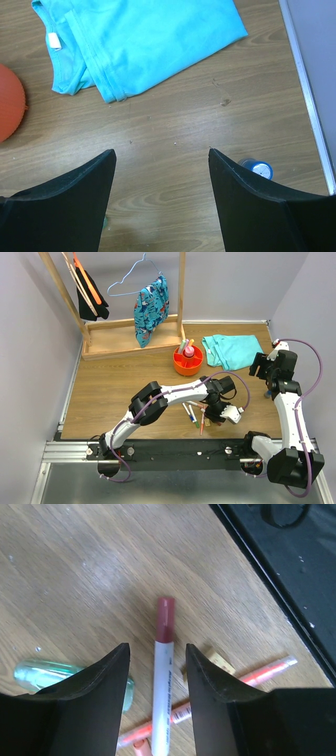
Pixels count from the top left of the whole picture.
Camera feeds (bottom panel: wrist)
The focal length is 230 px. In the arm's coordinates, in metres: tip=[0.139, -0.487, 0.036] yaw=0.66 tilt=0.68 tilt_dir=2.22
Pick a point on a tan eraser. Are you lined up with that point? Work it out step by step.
Tan eraser: at (220, 661)
Where the gripper would land, going straight down: (157, 645)
Gap right in the image ≈ 0.044 m
Gap up in the image ≈ -0.012 m
Image right, in the arm's axes = (cos(yaw), sin(yaw)) = (cos(0.66), sin(0.66)) = (0.790, 0.613)
Image up, in the arm's axes = (-sin(yaw), cos(yaw)) = (-0.613, 0.790)
Move = gap right * image right + gap up * image up = 0.044 * (0.790, 0.613) + (-0.012) * (-0.613, 0.790) = (0.042, 0.017) m
Goal = tip + move = (0.139, -0.487) + (0.042, 0.017) = (0.181, -0.470) m
Distance to move = sqrt(0.042^2 + 0.017^2) = 0.045 m
Lined up (within 0.02 m)? 0.045 >= 0.02, so no
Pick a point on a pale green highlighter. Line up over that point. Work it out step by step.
Pale green highlighter: at (44, 672)
Where the gripper would land, going straight down: (157, 645)
Gap right in the image ≈ -0.080 m
Gap up in the image ≈ -0.019 m
Image right, in the arm's axes = (cos(yaw), sin(yaw)) = (cos(0.66), sin(0.66)) = (0.790, 0.613)
Image up, in the arm's axes = (-sin(yaw), cos(yaw)) = (-0.613, 0.790)
Move = gap right * image right + gap up * image up = -0.080 * (0.790, 0.613) + (-0.019) * (-0.613, 0.790) = (-0.052, -0.064) m
Goal = tip + move = (0.139, -0.487) + (-0.052, -0.064) = (0.087, -0.551) m
Distance to move = sqrt((-0.052)^2 + (-0.064)^2) = 0.082 m
Lined up to begin with (within 0.02 m)? 0.082 >= 0.02, so no
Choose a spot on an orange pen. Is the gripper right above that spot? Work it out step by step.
Orange pen: at (263, 672)
Where the gripper would land, going straight down: (157, 645)
Gap right in the image ≈ 0.079 m
Gap up in the image ≈ -0.025 m
Image right, in the arm's axes = (cos(yaw), sin(yaw)) = (cos(0.66), sin(0.66)) = (0.790, 0.613)
Image up, in the arm's axes = (-sin(yaw), cos(yaw)) = (-0.613, 0.790)
Move = gap right * image right + gap up * image up = 0.079 * (0.790, 0.613) + (-0.025) * (-0.613, 0.790) = (0.078, 0.029) m
Goal = tip + move = (0.139, -0.487) + (0.078, 0.029) = (0.217, -0.458) m
Distance to move = sqrt(0.078^2 + 0.029^2) = 0.083 m
Lined up (within 0.02 m)? 0.083 >= 0.02, so no
